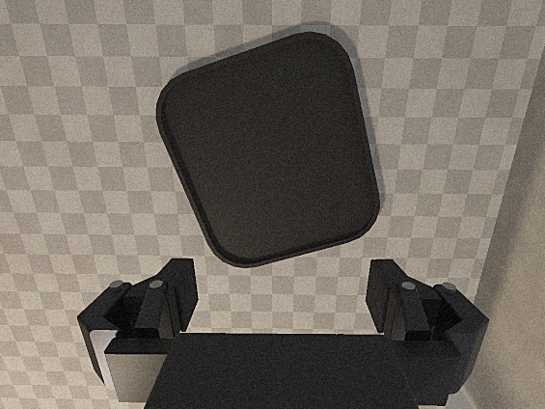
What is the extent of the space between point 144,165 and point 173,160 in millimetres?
43

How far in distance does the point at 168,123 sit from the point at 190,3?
0.13 metres

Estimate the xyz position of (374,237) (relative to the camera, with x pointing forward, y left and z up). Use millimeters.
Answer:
(388, -138, -45)

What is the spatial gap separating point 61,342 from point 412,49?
2.095 feet

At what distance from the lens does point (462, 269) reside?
40.0cm

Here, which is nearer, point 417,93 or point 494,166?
point 417,93

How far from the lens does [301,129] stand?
34.0 centimetres

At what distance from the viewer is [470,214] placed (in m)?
0.37

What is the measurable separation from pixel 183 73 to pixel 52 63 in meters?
0.15

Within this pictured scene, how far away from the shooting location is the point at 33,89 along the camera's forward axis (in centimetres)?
33.7

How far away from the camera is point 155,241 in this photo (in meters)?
0.40

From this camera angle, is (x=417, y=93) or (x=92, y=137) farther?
(x=92, y=137)

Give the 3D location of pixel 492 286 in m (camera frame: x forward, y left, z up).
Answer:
(0.673, -0.518, -0.194)

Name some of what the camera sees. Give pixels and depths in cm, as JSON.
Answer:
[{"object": "tray", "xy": [272, 149], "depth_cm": 34.9}]

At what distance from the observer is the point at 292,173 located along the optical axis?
358 millimetres

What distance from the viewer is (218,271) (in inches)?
16.24

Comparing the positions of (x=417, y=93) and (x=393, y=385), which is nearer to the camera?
(x=393, y=385)

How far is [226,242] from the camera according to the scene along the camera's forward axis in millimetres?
393
